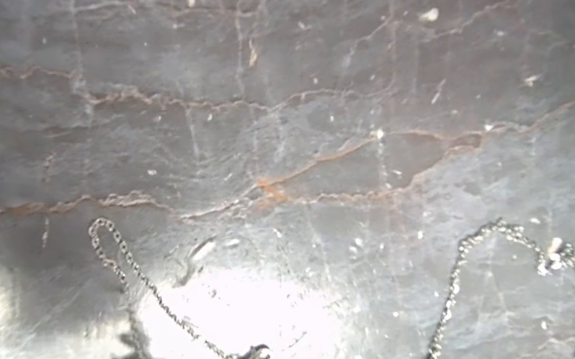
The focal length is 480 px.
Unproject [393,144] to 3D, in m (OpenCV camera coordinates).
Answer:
(0.029, -0.009, 0.158)

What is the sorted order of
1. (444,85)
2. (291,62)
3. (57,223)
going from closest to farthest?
(57,223), (291,62), (444,85)

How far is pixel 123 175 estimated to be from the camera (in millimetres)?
126

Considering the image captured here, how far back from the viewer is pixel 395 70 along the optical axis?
15.5 centimetres

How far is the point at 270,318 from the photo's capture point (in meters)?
0.15

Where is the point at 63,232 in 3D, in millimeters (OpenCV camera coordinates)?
(-61, 14, 122)

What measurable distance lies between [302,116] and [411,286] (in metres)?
0.07

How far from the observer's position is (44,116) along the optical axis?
0.379 ft

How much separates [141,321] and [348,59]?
93 mm

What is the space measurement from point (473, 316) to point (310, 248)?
6.6 cm

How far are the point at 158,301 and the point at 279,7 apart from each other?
0.08 m

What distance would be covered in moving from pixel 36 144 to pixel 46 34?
0.03m

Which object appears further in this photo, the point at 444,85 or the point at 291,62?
the point at 444,85

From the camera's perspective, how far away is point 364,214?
0.16 metres

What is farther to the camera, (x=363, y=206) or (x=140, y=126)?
(x=363, y=206)

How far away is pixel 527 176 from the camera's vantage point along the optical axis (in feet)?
0.59

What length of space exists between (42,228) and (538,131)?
6.13 inches

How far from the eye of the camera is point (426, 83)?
0.522 ft

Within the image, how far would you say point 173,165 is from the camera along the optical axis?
0.13 meters

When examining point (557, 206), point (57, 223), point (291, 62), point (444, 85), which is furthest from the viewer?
point (557, 206)

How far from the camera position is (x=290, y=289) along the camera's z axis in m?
0.15

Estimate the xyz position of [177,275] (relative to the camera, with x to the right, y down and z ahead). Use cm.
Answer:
(-3.2, 2.6, 13.7)

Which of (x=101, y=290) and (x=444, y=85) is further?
(x=444, y=85)
